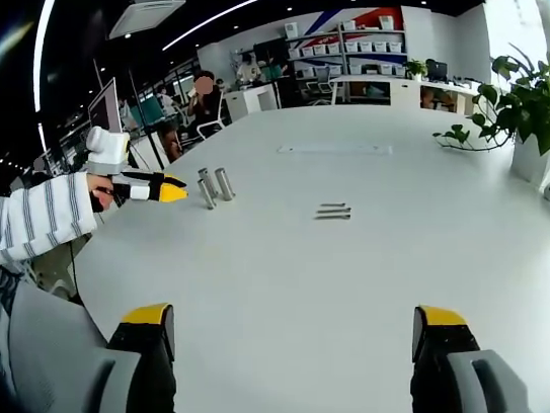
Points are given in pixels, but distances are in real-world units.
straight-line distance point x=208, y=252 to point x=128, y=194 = 15.9 cm
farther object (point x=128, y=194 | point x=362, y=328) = point x=128, y=194
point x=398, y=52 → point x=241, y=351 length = 529.2 cm
